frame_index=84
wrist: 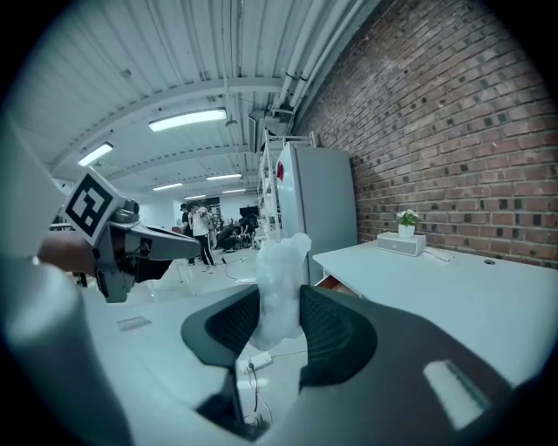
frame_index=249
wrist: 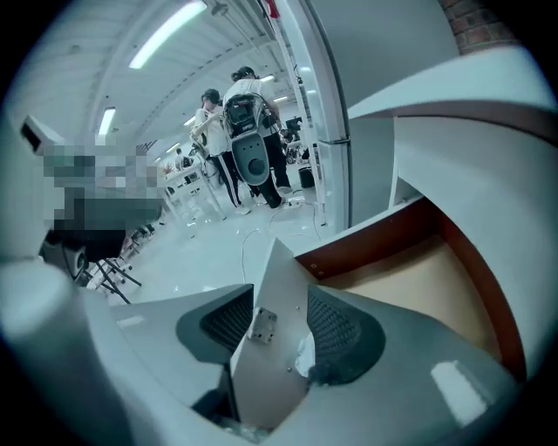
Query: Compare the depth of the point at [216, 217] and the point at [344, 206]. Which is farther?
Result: The point at [216, 217].
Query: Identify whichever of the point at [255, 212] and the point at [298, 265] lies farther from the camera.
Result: The point at [255, 212].
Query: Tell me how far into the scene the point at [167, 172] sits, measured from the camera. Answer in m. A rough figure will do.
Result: 1.43 m.
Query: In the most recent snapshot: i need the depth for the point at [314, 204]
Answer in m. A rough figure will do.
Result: 1.36 m.
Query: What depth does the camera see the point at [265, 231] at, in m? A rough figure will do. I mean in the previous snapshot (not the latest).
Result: 2.33 m.
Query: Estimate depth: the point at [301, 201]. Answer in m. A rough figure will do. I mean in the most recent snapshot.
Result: 1.49 m.
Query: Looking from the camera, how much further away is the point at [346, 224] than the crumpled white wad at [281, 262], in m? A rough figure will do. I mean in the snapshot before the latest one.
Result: 0.89 m.
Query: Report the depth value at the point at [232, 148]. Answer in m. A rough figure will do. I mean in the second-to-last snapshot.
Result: 2.98 m.
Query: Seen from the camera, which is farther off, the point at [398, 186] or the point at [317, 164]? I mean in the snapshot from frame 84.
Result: The point at [317, 164].
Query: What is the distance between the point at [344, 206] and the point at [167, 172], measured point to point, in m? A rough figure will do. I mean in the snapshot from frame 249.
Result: 2.17 m.
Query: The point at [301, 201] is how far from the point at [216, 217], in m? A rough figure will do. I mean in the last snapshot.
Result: 1.23 m.
